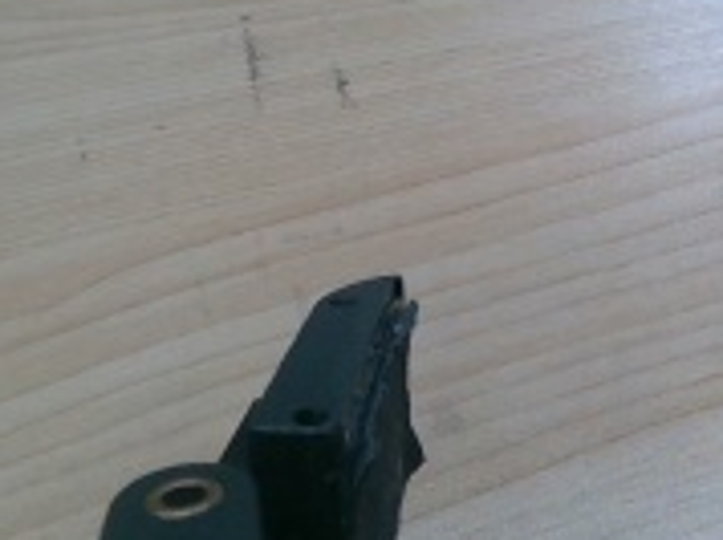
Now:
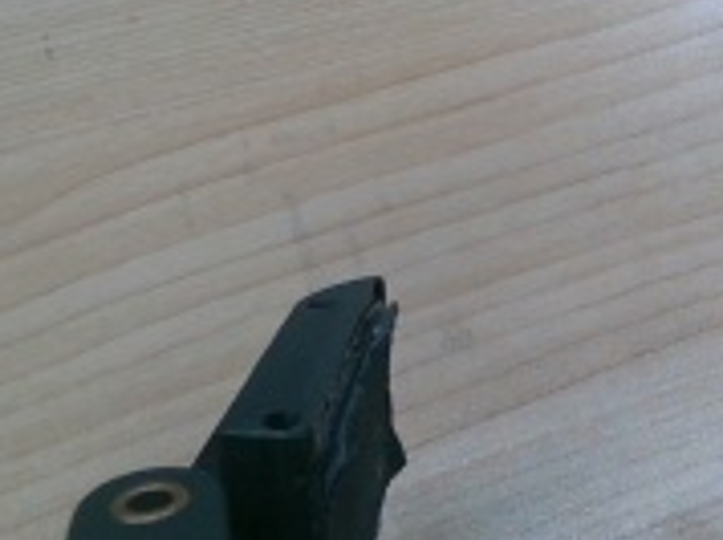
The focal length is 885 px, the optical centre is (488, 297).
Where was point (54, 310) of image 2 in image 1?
[80, 390]
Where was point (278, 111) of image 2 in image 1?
[290, 213]
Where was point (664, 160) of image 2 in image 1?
[638, 263]
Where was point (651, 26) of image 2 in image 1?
[629, 142]
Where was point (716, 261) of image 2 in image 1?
[684, 355]
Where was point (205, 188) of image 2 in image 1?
[221, 281]
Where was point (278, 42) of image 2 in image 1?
[291, 150]
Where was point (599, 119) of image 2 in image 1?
[580, 225]
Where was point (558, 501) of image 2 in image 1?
out of view
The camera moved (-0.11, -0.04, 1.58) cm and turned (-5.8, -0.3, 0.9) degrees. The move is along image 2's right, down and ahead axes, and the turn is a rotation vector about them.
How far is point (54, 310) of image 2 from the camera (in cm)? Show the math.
Same point in image 1: (80, 390)
Lens distortion: small
With the camera's turn undone = (80, 390) rotated by (5.8, 0.3, -0.9) degrees = (89, 306)
Disparity in x = 89 − 54 = 35 px
Pixels from centre = 89 − 488 = -399 px
Depth = (focal length × move right − pixels from centre × move ahead) ÷ disparity = (885 × (-0.11) − (-399) × 1.58) ÷ 35 = (-97.35 − (-630.42)) ÷ 35 = 533.07 ÷ 35 = 15.2 cm
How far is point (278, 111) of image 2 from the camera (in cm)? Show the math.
Same point in image 1: (290, 213)
Lens distortion: small
With the camera's turn undone = (290, 213) rotated by (5.8, 0.3, -0.9) degrees = (290, 125)
Disparity in y = 125 − 111 = 14 px
Pixels from centre = 125 − 297 = -172 px
Depth = (focal length × move down − pixels from centre × move ahead) ÷ disparity = (885 × (-0.04) − (-172) × 1.58) ÷ 14 = (-35.4 − (-271.76)) ÷ 14 = 236.36 ÷ 14 = 16.9 cm
